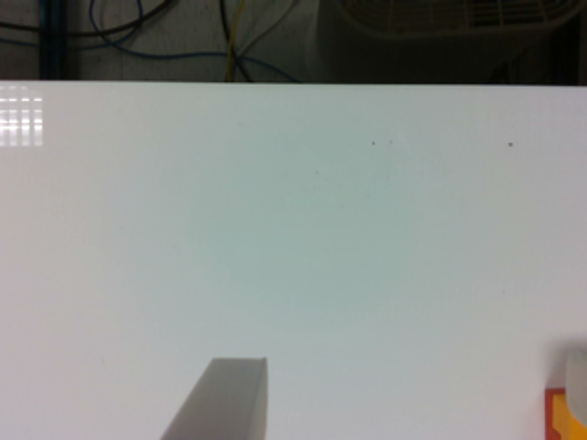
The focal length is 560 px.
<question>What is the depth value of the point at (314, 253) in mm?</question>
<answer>333 mm.</answer>
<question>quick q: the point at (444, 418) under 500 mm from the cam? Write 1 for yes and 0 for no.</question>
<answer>1</answer>
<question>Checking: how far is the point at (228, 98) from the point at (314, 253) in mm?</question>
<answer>105 mm.</answer>
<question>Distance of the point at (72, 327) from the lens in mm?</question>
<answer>336 mm.</answer>
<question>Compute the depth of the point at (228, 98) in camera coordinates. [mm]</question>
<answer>330 mm.</answer>
